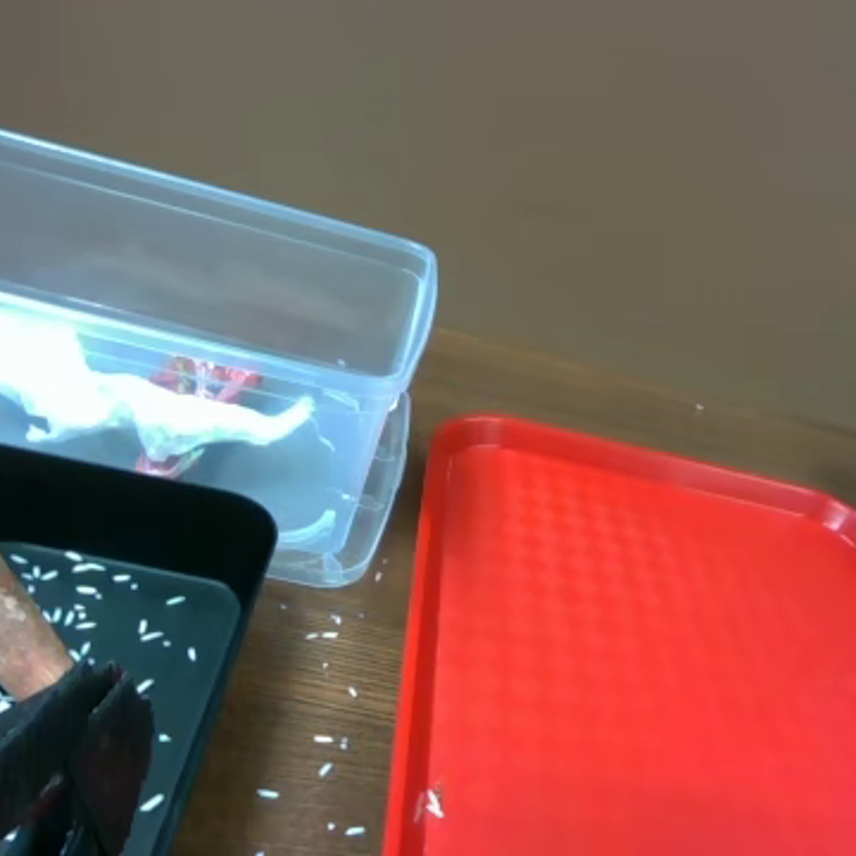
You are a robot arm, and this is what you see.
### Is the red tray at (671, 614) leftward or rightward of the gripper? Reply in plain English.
Right for the red tray.

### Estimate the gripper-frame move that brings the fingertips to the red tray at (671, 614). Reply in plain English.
The gripper should go 7.7 cm to the right, 18.2 cm down and 23.8 cm forward.

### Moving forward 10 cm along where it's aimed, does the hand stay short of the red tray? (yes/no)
yes

